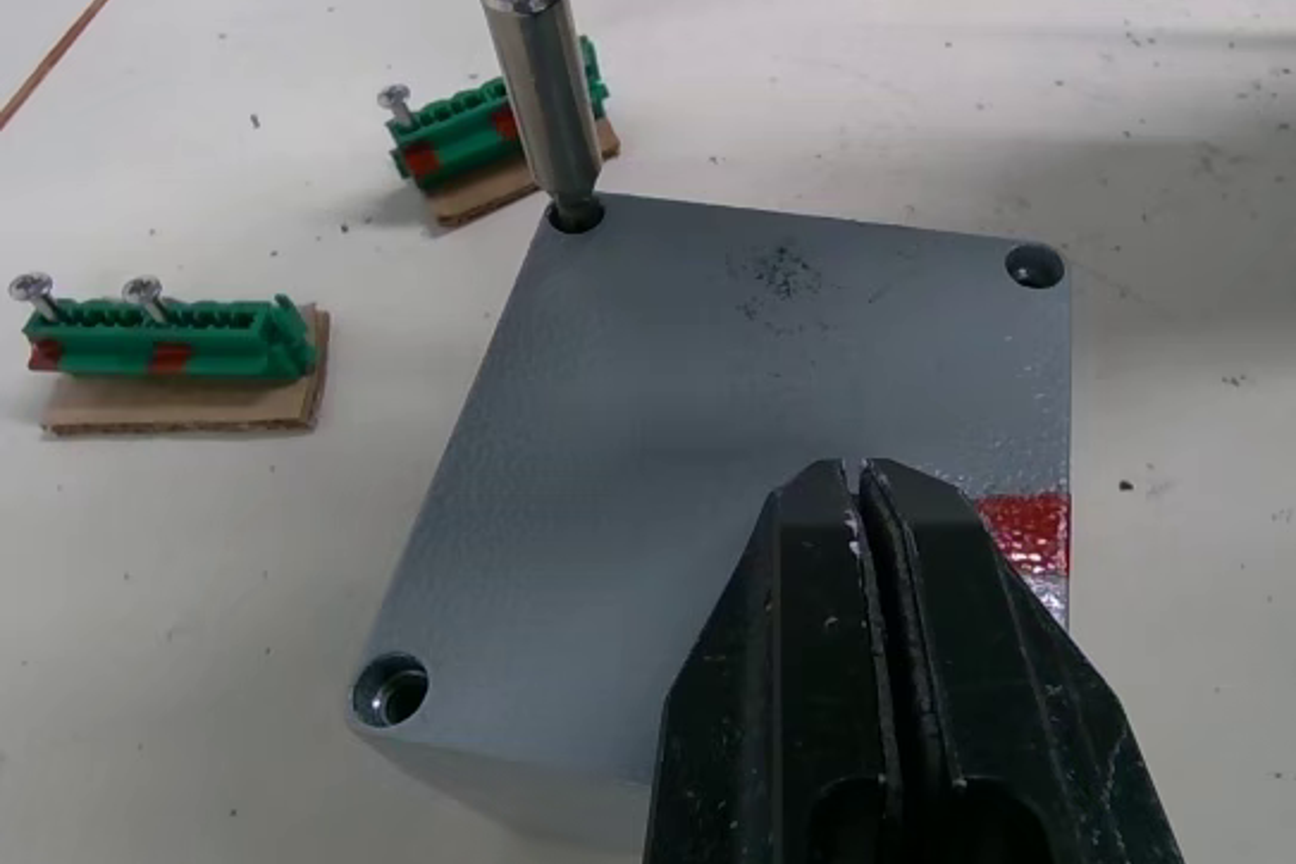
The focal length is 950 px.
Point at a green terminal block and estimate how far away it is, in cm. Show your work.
Position in the image: (99, 335)
Opposite edges: (27, 338), (309, 338)
Size in the image = 309 − 27 = 282 px
Actual size ≈ 5.0 cm
Depth = focal length × actual size ÷ size in the image = 950 × 5.0 ÷ 282 = 16.8 cm
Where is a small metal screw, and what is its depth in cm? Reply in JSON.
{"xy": [29, 287], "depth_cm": 16.6}
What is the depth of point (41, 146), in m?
0.226
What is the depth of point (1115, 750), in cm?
6.3
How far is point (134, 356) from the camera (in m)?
0.172
